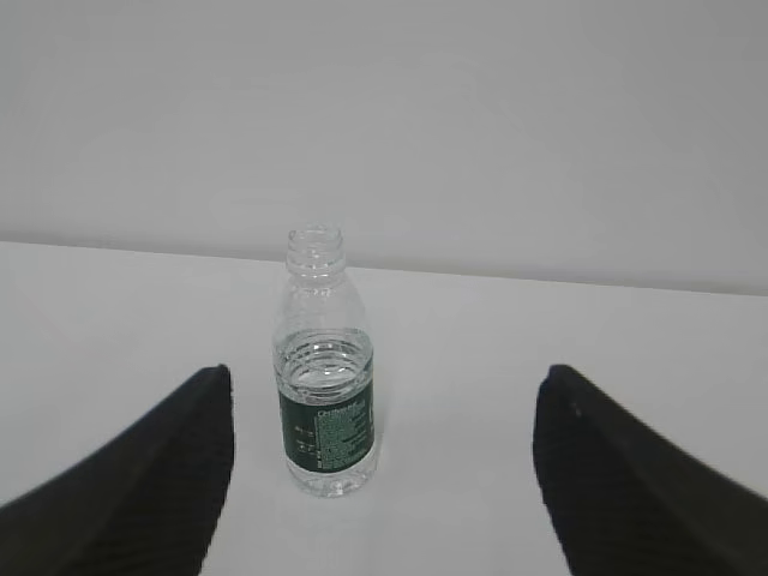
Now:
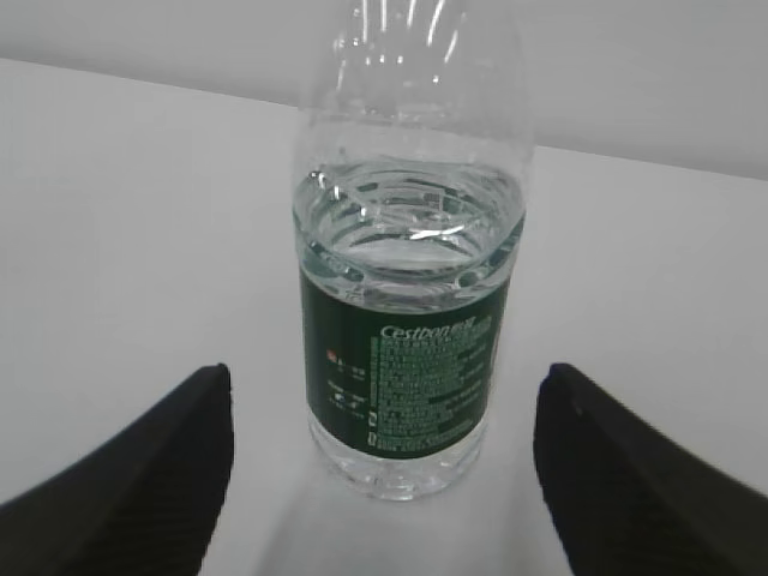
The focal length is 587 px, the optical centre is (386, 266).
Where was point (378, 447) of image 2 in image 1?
[323, 467]
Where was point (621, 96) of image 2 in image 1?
[456, 235]
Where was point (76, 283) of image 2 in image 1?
[131, 407]
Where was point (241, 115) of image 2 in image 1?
[207, 269]
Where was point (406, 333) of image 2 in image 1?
[328, 412]
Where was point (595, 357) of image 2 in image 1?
[438, 407]
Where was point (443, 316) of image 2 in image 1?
[343, 403]
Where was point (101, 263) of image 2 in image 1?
[142, 392]
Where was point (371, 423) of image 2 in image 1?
[318, 456]
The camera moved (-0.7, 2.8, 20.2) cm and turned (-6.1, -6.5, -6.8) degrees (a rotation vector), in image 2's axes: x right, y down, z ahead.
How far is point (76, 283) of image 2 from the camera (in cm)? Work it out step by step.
Same point in image 1: (131, 407)
Lens distortion: small
With the camera's turn undone = (131, 407) rotated by (6.1, 6.5, 6.8) degrees = (200, 313)
Parallax in x = 200 - 76 = 124 px
Pixels from centre = 200 - 386 = -186 px
Depth = (focal length · move right - pixels from centre · move ahead) / parallax = (587 · (-0.7) - (-186) · 20.2) / 124 = (-410.9 - (-3757.2)) / 124 = 3346.3 / 124 = 27.0 cm
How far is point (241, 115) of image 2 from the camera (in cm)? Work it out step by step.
Same point in image 1: (207, 269)
Lens distortion: small
With the camera's turn undone = (207, 269) rotated by (6.1, 6.5, 6.8) degrees = (281, 190)
Parallax in y = 190 - 115 = 75 px
Pixels from centre = 190 - 266 = -76 px
Depth = (focal length · move down - pixels from centre · move ahead) / parallax = (587 · 2.8 - (-76) · 20.2) / 75 = (1643.6 - (-1535.2)) / 75 = 3178.8 / 75 = 42.4 cm
